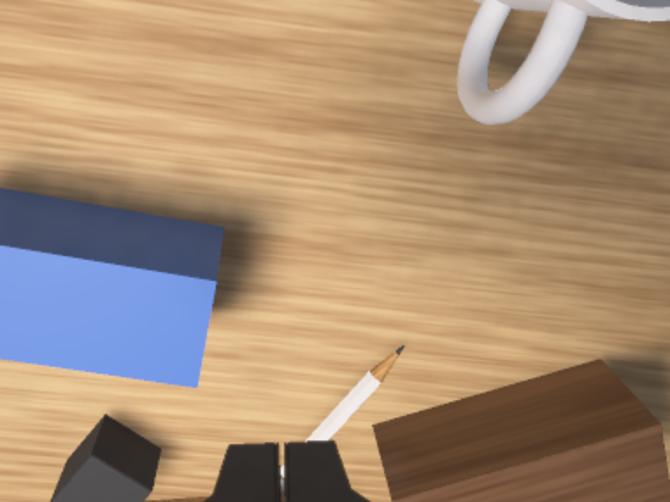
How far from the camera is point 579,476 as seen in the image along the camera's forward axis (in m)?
0.287

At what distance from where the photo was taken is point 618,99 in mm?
291

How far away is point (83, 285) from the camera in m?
0.235

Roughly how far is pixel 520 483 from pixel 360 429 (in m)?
0.076

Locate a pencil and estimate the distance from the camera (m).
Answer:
[351, 402], 0.318 m

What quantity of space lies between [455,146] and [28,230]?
163 mm

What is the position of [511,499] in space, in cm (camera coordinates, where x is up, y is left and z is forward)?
(-9.6, -6.8, 28.7)

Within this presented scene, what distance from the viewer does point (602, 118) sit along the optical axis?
0.293 m

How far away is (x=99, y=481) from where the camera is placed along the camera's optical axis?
0.293 m

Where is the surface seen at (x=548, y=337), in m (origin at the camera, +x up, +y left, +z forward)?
(-0.038, -0.093, 0.325)

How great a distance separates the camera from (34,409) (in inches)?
12.30

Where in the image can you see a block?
(67,285)

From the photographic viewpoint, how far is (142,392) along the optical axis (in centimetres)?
31.5

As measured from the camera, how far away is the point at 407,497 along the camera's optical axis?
283 millimetres

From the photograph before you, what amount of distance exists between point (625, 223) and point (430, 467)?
0.424 feet
